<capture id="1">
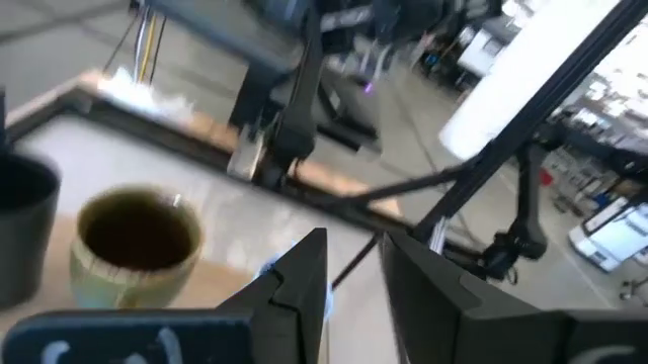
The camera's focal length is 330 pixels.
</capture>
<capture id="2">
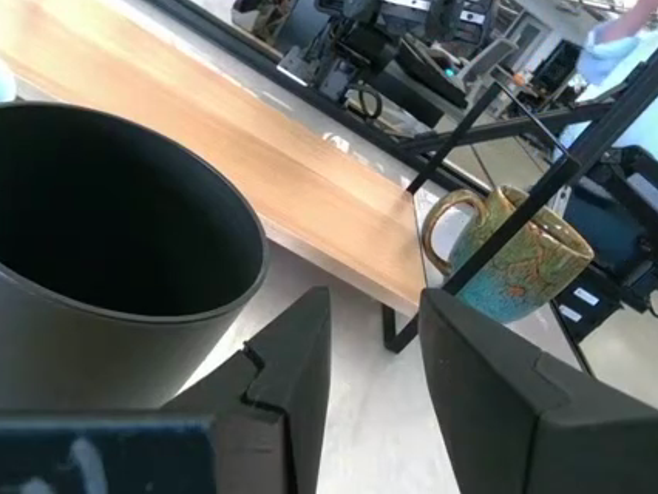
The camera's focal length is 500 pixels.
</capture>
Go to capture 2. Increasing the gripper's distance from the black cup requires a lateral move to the right.
